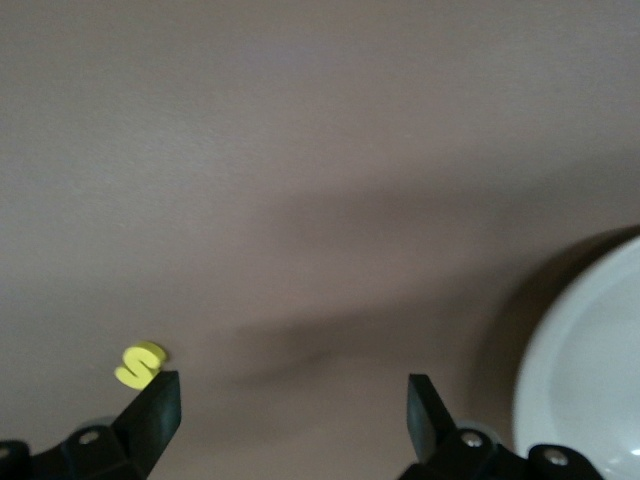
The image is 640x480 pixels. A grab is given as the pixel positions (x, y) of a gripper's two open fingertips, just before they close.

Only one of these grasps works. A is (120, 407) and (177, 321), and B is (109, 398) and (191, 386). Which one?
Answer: A

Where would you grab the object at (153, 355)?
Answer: [[115, 335], [168, 386]]

